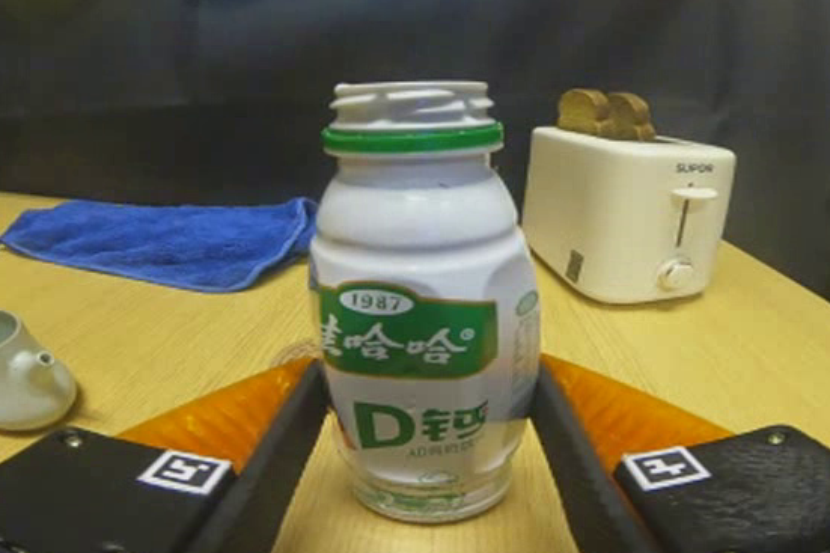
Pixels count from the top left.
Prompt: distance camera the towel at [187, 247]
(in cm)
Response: 36.6 centimeters

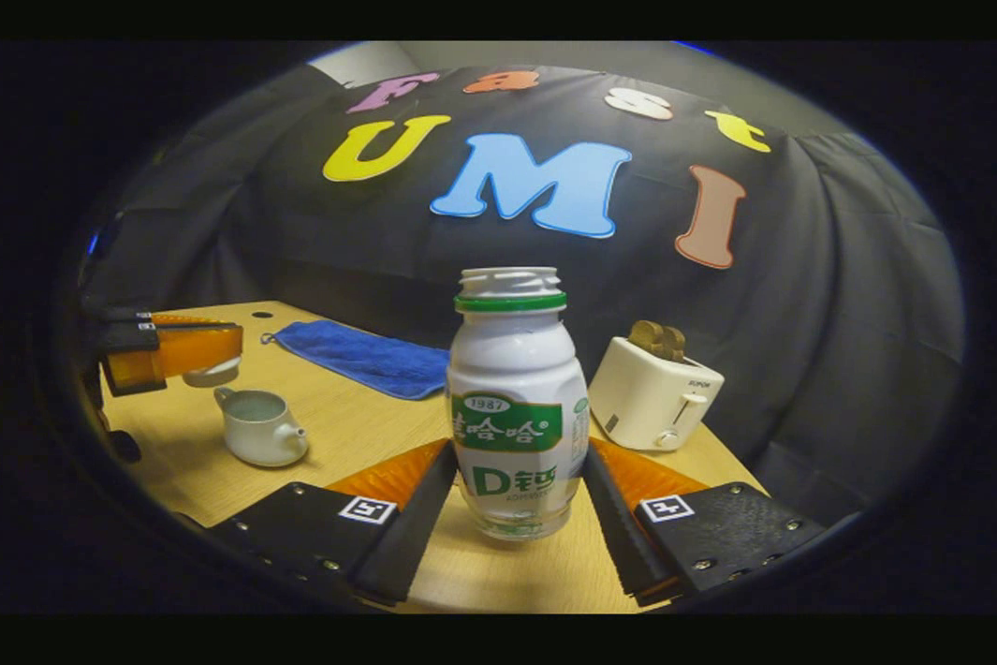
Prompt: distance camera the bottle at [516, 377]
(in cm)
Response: 9.6 centimeters

